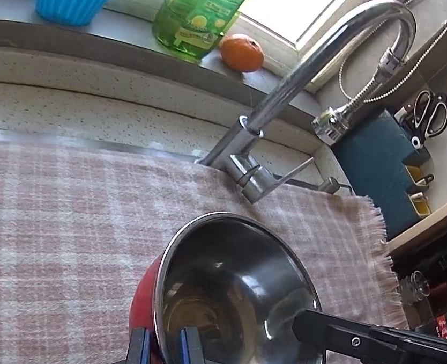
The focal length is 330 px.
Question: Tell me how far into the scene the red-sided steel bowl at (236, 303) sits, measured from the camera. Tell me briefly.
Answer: About 184 mm.

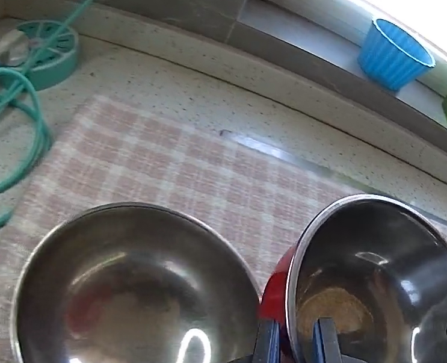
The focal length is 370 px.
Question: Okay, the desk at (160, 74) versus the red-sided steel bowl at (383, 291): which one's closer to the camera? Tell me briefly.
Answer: It looks like the red-sided steel bowl is nearer.

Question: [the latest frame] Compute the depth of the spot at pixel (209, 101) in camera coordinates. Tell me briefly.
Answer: It's 468 mm away.

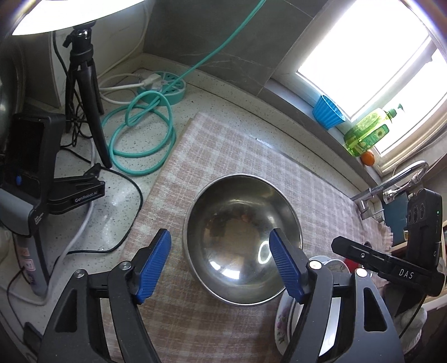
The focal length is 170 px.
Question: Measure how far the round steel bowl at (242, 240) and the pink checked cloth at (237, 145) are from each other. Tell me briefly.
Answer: It's about 190 mm.

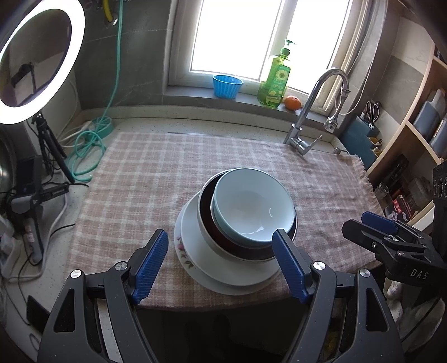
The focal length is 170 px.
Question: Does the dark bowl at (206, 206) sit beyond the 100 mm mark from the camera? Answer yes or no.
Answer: Yes.

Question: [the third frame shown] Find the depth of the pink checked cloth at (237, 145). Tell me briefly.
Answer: Estimated at 320 mm.

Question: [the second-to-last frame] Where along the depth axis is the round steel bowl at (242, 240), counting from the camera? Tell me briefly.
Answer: About 193 mm from the camera.

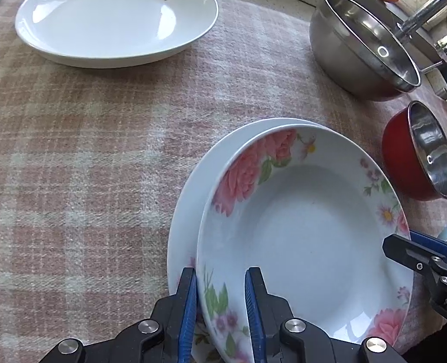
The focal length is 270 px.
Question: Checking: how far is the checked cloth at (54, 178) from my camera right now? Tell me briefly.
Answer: Close to 143 mm.

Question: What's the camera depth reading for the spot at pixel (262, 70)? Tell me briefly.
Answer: Around 234 mm.

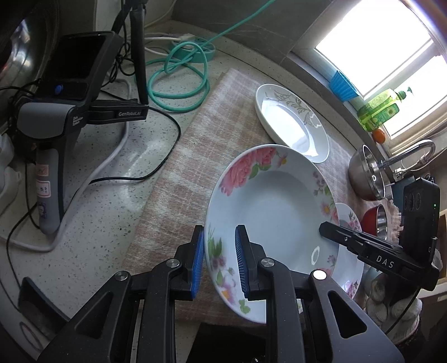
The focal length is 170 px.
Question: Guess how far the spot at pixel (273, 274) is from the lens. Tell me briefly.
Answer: It's about 68 mm away.

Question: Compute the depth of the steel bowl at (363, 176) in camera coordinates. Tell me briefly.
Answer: Looks like 283 mm.

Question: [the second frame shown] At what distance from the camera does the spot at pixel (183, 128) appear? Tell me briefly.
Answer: Roughly 378 mm from the viewpoint.

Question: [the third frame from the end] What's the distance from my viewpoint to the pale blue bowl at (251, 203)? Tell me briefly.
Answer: 243 mm, roughly.

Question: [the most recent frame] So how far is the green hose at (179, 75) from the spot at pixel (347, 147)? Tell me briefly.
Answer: Roughly 580 mm in a straight line.

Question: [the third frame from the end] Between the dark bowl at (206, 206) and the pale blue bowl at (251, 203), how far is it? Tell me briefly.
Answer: About 70 mm apart.

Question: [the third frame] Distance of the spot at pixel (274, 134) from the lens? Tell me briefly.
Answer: The spot at pixel (274, 134) sits about 449 mm away.

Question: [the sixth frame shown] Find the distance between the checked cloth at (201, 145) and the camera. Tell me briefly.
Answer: I'd say 216 mm.

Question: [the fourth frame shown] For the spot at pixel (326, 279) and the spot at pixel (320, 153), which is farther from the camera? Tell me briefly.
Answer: The spot at pixel (320, 153) is deeper.

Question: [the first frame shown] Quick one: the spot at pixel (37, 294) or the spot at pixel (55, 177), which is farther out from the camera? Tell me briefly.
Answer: It's the spot at pixel (55, 177).

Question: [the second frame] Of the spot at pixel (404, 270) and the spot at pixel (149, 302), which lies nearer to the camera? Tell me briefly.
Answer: Looks like the spot at pixel (404, 270).

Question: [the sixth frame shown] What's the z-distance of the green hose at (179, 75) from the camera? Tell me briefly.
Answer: Looks like 290 mm.

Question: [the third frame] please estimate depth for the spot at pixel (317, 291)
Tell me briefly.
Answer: Maybe 55 mm.

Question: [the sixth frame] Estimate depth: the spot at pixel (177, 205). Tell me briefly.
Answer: 179 mm from the camera.

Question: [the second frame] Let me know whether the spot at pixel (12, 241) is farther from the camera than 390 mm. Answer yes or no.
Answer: No.

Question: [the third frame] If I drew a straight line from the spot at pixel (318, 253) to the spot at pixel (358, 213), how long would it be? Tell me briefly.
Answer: That's roughly 297 mm.

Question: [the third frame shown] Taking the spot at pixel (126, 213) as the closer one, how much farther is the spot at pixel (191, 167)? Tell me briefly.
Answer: 38 mm, approximately.

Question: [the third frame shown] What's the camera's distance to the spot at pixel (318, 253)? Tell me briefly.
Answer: Approximately 285 mm.

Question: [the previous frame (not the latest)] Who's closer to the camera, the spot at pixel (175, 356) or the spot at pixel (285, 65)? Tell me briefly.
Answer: The spot at pixel (175, 356) is closest.

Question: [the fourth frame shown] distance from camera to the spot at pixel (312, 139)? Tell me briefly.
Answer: It's about 691 mm away.

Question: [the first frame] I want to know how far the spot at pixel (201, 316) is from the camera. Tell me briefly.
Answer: The spot at pixel (201, 316) sits about 170 mm away.

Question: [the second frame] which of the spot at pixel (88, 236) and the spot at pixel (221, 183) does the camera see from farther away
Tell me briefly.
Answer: Looks like the spot at pixel (221, 183).

